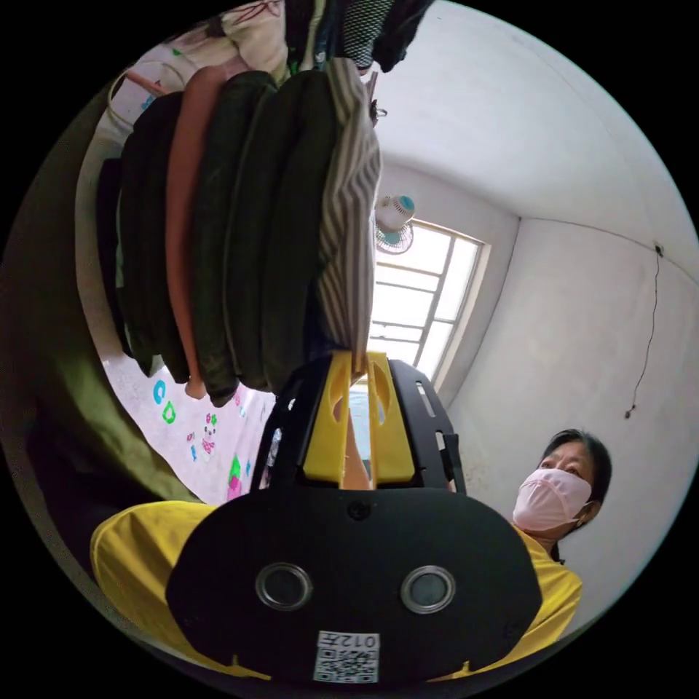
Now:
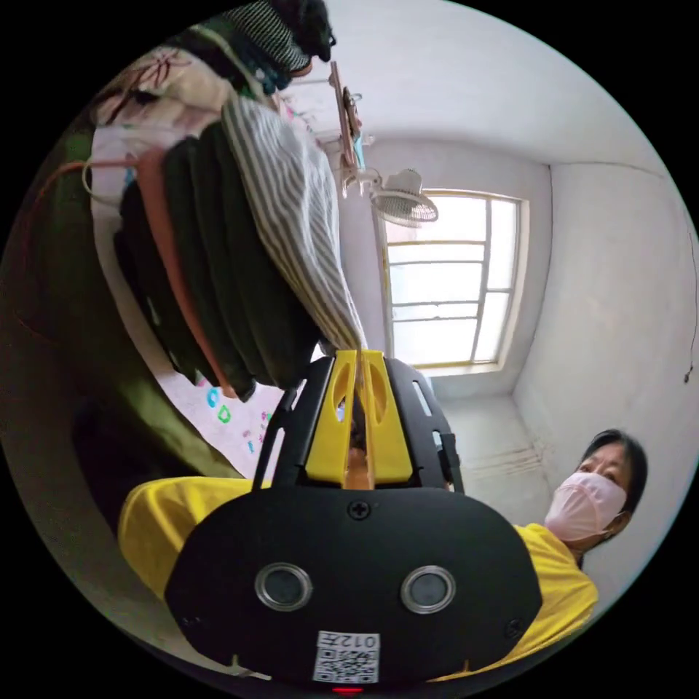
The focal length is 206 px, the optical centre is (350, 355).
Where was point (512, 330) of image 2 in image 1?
[450, 359]
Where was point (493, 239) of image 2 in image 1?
[449, 273]
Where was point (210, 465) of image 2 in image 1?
[152, 473]
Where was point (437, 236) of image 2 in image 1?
[398, 260]
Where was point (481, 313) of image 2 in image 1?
[425, 339]
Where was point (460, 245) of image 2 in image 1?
[417, 274]
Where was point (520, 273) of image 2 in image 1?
[467, 308]
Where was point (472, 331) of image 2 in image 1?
[413, 354]
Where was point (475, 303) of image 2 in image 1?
[420, 329]
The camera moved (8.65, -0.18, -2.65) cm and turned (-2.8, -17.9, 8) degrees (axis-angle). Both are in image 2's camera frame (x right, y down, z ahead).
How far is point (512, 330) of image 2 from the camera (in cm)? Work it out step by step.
In image 1: (450, 359)
Lens distortion: too large to triangulate
Depth by eye: about 239.0 cm
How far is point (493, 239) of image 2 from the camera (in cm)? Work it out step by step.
In image 1: (449, 273)
Lens distortion: too large to triangulate
Depth by eye: about 195.0 cm
